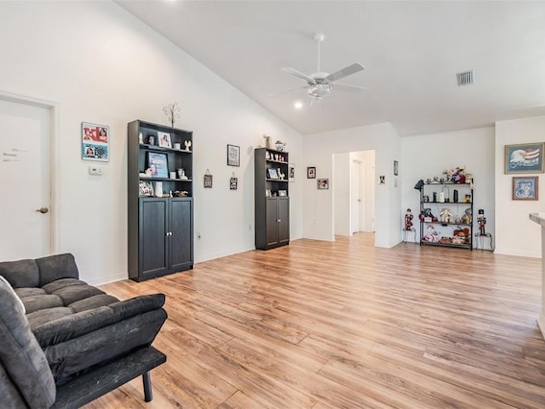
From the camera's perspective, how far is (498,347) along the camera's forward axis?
7.09 feet

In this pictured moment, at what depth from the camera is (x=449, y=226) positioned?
6575 millimetres

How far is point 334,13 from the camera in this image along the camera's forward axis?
3331mm

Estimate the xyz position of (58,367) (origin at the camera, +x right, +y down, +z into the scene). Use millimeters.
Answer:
(-946, 718, 1262)

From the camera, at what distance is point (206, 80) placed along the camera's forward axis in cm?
512

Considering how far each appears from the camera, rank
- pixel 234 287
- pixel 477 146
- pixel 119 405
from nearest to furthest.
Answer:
pixel 119 405, pixel 234 287, pixel 477 146

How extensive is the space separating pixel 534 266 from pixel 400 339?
12.9 ft

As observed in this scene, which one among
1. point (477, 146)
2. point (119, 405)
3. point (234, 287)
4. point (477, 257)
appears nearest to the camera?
point (119, 405)

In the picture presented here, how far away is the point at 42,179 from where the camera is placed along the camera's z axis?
3434mm

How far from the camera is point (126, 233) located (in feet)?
13.4

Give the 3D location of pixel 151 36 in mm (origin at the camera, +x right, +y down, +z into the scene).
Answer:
(-1838, -2542, 4310)

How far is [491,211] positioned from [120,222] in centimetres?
722

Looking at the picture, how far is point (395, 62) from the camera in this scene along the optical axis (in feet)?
13.4

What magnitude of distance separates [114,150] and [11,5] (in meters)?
1.76

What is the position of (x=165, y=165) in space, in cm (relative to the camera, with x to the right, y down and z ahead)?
(-167, -61, 444)

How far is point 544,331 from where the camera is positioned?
2285mm

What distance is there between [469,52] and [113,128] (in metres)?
4.87

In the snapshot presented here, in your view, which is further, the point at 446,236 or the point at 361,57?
the point at 446,236

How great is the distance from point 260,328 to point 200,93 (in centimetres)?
413

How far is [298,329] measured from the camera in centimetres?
249

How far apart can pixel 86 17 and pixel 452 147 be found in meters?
7.21

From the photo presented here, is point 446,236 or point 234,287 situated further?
point 446,236

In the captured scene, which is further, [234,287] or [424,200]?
[424,200]
